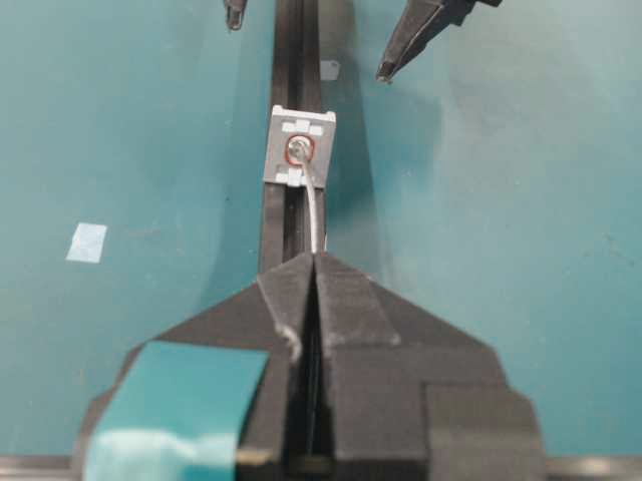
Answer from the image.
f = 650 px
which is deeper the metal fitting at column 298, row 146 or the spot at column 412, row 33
The spot at column 412, row 33

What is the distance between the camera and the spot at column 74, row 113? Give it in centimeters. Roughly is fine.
27 cm

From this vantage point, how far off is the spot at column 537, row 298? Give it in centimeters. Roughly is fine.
24 cm

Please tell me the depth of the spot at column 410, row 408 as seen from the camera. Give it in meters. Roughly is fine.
0.07 m

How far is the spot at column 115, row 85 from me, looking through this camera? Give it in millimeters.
290 mm

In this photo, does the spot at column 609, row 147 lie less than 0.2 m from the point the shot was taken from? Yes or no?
No

